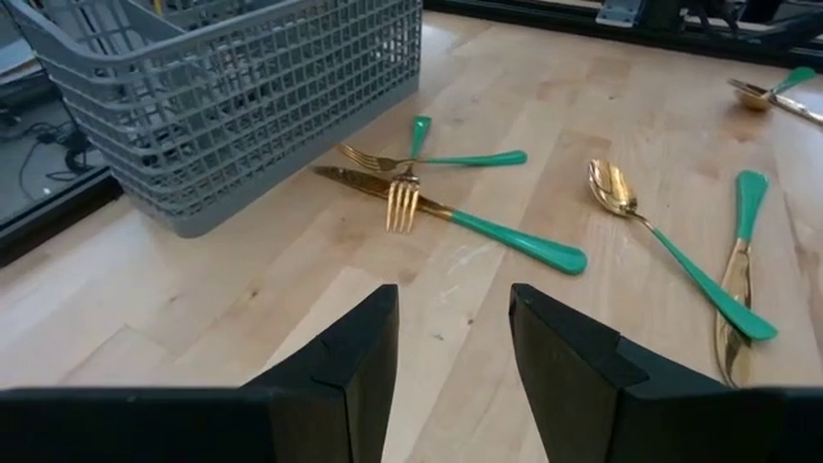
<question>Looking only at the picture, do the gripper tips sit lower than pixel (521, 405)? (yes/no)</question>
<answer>No</answer>
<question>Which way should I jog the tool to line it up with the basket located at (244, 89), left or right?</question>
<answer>Left</answer>
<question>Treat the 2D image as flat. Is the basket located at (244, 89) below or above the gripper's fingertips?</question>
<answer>Above</answer>
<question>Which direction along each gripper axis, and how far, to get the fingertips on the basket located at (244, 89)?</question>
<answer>Left 12.7 centimetres, up 5.3 centimetres, forward 20.4 centimetres</answer>
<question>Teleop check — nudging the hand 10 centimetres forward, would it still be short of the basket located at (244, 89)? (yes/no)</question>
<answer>Yes</answer>
